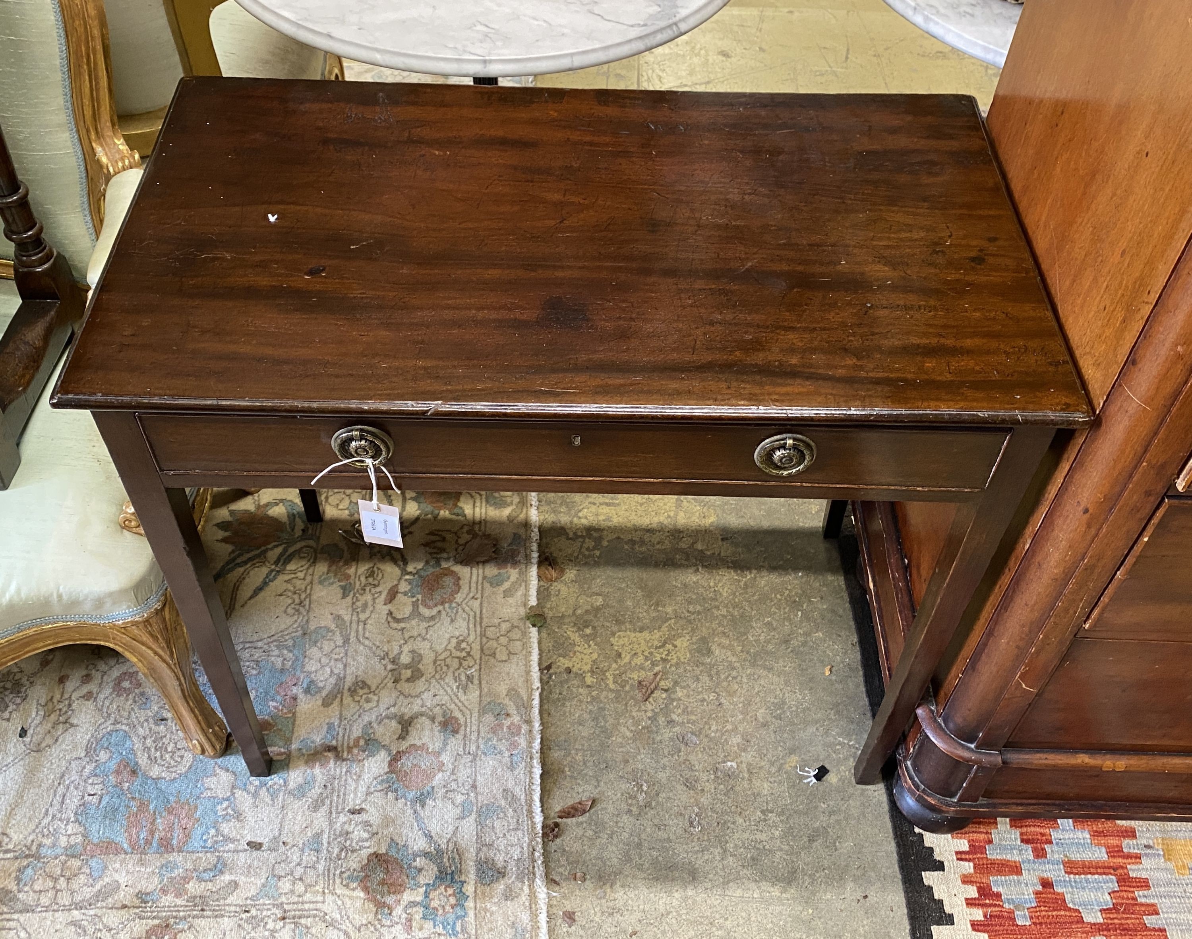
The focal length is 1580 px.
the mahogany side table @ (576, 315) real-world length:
0.8 m
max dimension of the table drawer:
0.7 m
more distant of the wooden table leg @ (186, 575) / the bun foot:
The bun foot
